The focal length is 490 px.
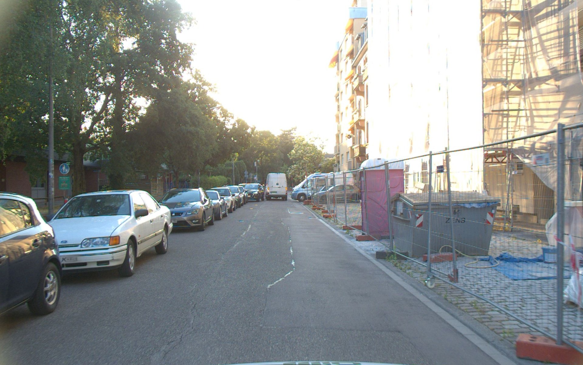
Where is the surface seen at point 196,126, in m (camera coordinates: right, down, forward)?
(-6.48, -3.26, 31.75)

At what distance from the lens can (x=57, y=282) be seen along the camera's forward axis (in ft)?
19.9

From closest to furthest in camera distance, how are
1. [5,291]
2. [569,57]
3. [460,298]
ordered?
[5,291], [460,298], [569,57]

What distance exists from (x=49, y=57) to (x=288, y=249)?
25.3 feet

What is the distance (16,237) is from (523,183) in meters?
16.9

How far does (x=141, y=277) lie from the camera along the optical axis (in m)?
8.25

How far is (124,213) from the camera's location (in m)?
8.99

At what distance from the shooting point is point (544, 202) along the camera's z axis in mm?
17011

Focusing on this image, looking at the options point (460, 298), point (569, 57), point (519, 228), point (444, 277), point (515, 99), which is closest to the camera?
point (460, 298)

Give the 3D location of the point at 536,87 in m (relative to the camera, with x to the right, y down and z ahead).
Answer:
(6.98, -2.55, 14.28)

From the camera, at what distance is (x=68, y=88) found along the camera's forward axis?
59.9ft

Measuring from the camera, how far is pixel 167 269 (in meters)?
8.96

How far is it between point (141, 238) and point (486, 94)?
1102 centimetres

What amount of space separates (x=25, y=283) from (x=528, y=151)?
13.4m

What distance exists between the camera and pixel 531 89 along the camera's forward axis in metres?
14.4

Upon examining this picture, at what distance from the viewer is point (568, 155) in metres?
4.33

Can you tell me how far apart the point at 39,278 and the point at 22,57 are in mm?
7595

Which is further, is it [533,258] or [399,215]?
[399,215]

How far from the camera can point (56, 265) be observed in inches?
236

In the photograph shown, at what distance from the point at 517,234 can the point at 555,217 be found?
4.50m

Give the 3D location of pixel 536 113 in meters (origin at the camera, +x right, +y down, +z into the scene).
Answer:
(6.91, -1.80, 14.06)

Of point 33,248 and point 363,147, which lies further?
point 363,147

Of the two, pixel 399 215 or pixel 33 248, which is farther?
pixel 399 215
